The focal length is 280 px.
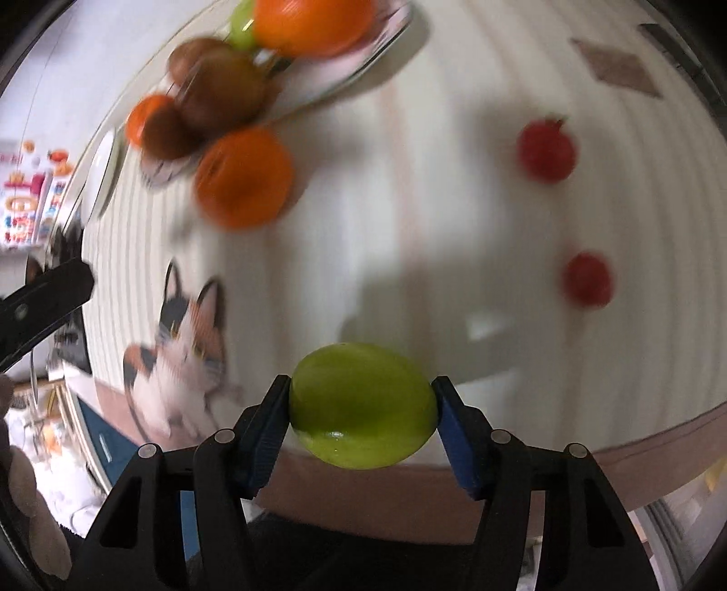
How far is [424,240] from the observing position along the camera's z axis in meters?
0.138

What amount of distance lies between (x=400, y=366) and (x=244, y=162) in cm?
12.2

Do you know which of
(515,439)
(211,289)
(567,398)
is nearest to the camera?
(515,439)

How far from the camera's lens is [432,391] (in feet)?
0.332

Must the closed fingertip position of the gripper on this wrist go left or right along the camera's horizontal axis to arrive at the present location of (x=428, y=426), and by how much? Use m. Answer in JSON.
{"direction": "right", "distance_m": 0.023}

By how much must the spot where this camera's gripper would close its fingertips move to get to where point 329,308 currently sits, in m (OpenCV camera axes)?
(-0.020, -0.037, 0.030)

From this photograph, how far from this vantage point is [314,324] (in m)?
0.163

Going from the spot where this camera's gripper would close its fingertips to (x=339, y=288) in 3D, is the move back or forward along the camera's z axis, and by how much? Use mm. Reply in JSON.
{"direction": "forward", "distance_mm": 27}

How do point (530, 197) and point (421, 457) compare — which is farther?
point (421, 457)

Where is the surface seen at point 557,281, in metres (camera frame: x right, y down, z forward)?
(0.098, -0.014, 0.116)

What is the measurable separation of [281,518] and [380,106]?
1.065 ft

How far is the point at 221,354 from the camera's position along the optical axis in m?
0.193

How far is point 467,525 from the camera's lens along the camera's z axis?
138mm

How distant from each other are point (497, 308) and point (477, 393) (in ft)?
0.147

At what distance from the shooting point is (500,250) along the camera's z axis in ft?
0.412

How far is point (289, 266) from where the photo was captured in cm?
16.6

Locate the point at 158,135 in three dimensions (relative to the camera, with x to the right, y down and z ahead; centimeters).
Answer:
(-15.1, -12.8, 13.6)

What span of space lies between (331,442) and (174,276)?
210mm

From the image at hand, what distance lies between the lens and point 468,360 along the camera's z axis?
135 millimetres

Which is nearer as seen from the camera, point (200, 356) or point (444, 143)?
point (444, 143)

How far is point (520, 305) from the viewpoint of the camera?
12.4cm

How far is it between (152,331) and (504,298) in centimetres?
30.7

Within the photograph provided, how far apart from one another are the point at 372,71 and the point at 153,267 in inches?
10.23

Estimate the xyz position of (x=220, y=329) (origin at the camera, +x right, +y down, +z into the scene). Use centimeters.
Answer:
(-10.6, 1.5, 19.1)

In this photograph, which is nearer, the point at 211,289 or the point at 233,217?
the point at 233,217

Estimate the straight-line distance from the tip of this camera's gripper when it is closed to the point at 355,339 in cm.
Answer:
3.3

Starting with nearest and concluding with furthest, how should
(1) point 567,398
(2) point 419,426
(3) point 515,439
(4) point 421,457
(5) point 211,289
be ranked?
(3) point 515,439
(2) point 419,426
(1) point 567,398
(4) point 421,457
(5) point 211,289
